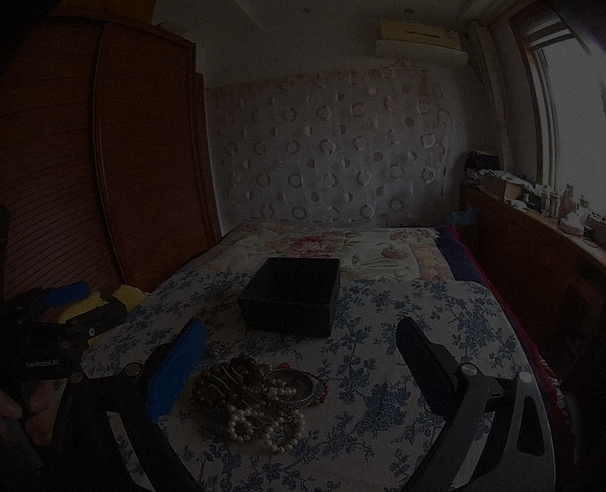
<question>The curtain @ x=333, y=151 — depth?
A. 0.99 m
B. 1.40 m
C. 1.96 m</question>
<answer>C</answer>
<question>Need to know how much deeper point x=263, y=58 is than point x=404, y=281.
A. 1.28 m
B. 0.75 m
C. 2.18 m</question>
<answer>A</answer>
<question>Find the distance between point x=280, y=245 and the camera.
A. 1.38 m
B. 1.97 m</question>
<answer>A</answer>
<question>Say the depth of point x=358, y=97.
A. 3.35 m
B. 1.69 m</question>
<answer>B</answer>
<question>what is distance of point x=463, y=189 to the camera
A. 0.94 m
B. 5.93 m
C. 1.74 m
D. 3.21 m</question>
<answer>C</answer>
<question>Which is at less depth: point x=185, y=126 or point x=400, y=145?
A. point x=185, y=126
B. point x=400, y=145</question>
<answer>A</answer>
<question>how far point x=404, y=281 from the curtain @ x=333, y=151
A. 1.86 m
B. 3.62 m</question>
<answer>A</answer>
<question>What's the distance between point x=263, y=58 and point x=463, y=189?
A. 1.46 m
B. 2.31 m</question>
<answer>B</answer>
